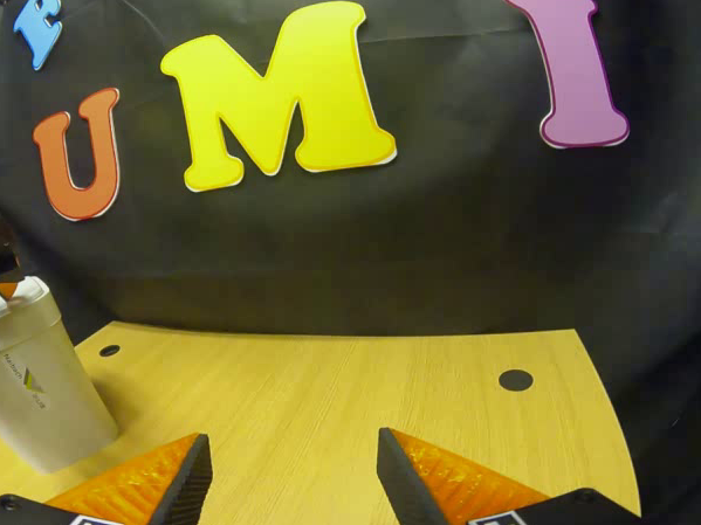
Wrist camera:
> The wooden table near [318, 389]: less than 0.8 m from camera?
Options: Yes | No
Yes
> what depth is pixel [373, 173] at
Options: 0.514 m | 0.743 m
0.514 m
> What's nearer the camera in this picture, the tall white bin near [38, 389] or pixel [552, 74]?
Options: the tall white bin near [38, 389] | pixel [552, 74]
the tall white bin near [38, 389]
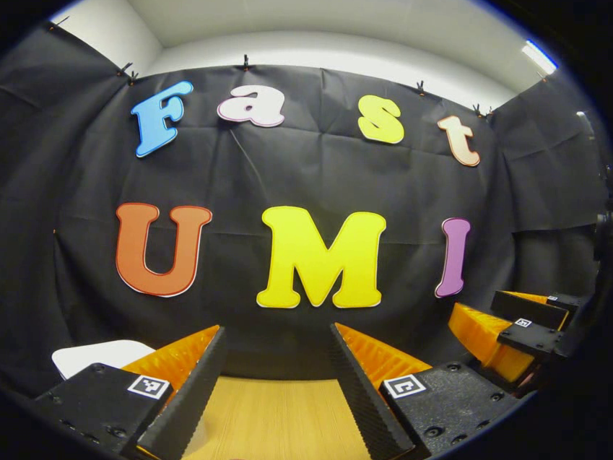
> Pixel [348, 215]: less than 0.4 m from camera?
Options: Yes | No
No
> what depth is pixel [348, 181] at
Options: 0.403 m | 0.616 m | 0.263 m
0.616 m
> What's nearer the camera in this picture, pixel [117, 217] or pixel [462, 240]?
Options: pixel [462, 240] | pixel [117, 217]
pixel [117, 217]
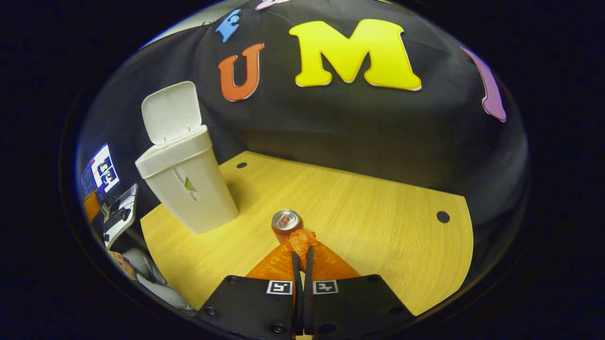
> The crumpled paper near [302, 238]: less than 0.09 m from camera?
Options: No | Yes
No
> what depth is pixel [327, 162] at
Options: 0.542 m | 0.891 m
0.542 m
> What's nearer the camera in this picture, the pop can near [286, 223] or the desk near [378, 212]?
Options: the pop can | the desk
the pop can
